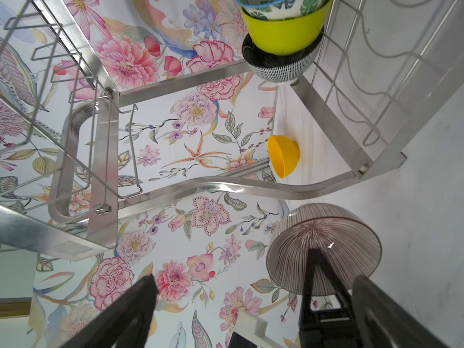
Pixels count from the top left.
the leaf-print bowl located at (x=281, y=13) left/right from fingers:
Right by 1.4 inches
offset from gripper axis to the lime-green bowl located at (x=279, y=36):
Right by 1.5 inches, then up by 4.4 inches
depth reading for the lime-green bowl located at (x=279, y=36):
9.3 inches
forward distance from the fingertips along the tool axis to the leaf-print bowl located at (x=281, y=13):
7.7 inches
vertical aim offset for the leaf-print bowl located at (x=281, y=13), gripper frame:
Up by 5.1 inches
